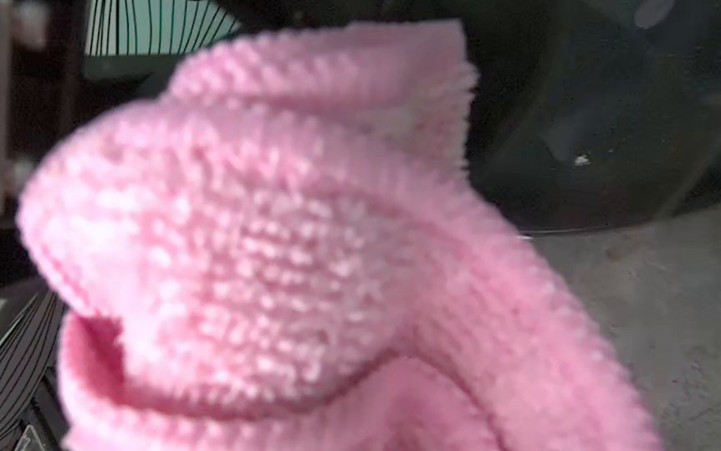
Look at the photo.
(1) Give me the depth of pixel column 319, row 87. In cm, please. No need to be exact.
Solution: 7cm
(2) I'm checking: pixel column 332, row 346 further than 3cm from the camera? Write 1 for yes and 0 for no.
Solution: 1
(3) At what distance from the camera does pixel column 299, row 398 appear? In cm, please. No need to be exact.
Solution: 6cm
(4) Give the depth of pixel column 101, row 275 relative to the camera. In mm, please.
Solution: 57mm
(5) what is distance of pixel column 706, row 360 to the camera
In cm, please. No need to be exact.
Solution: 30cm
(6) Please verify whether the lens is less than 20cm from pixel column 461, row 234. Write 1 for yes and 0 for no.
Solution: 1
